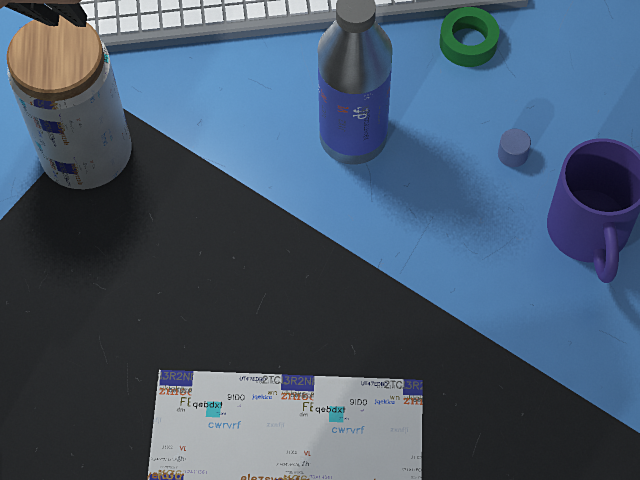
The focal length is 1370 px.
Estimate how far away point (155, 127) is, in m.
1.192
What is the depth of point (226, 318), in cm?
110.9
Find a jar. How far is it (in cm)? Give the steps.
Pixel: (69, 102)
Endpoints: (22, 114), (117, 89)
Size in pixels = sqrt((117 - 22)^2 + (114 - 89)^2) = 98 px
True size ≈ 7.7 cm
Depth = focal length * true size / size in pixels = 1370 * 7.7 / 98 = 107.6 cm
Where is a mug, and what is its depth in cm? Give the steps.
Pixel: (600, 188)
Endpoints: (577, 259), (616, 141)
Size in pixels = sqrt((616 - 577)^2 + (259 - 141)^2) = 124 px
True size ≈ 10.4 cm
Depth = focal length * true size / size in pixels = 1370 * 10.4 / 124 = 114.9 cm
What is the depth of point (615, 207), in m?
1.146
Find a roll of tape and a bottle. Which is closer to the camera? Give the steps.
Roll of tape: at (474, 22), depth ≈ 122.5 cm
Bottle: at (354, 84), depth ≈ 106.1 cm
Comparison: 106.1 < 122.5
Answer: bottle
